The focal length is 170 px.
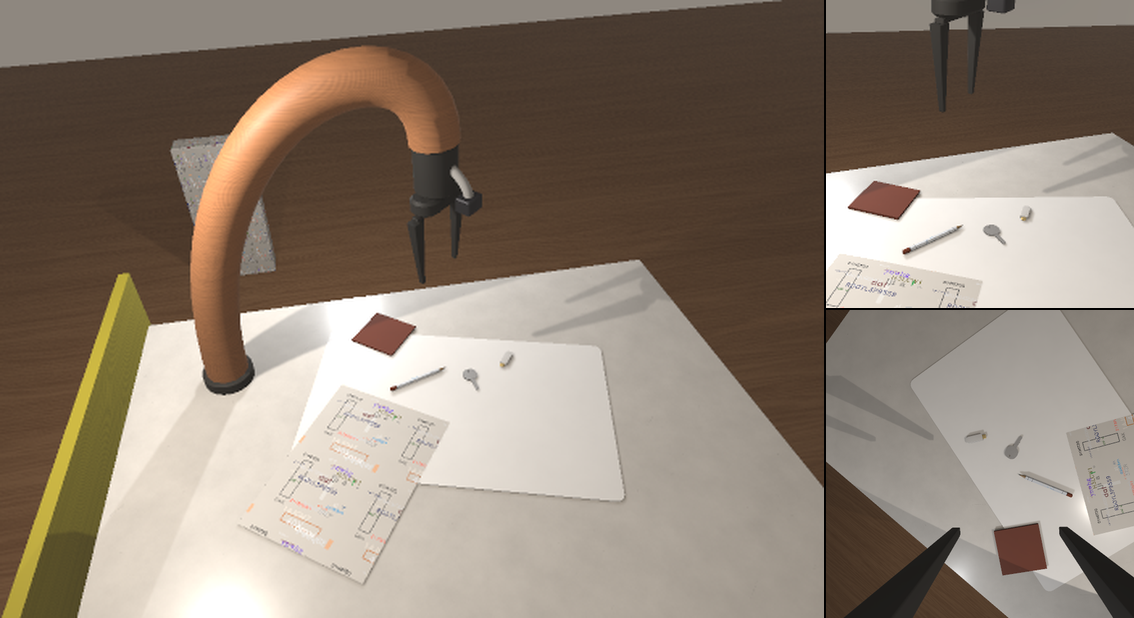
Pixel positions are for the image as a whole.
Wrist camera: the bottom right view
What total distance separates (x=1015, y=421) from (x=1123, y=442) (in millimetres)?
212

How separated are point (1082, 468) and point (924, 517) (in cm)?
33.9

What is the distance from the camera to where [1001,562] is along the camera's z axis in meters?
0.332

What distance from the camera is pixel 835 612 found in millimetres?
1223

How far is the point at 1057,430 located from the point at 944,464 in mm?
241

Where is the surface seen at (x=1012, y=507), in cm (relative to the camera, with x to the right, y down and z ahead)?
(6.8, 8.8, 32.9)

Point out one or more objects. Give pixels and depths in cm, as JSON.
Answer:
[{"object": "plug", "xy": [975, 438], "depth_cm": 33.5}, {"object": "key", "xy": [1013, 450], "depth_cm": 32.4}, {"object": "pencil", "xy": [1047, 485], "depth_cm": 30.8}, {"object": "tile", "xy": [1020, 549], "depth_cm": 32.4}]

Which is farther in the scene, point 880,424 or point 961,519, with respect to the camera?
point 880,424

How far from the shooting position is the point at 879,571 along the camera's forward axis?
115.8cm

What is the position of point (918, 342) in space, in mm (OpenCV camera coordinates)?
(-124, -252, 362)

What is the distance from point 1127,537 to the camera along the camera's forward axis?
11.29 inches

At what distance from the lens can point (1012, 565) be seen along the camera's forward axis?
0.328m

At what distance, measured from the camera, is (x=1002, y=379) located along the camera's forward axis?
0.328 meters

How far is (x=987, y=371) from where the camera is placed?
0.333 m

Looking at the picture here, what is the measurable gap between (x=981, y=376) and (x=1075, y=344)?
0.194 metres

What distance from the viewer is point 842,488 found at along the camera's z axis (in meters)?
1.193
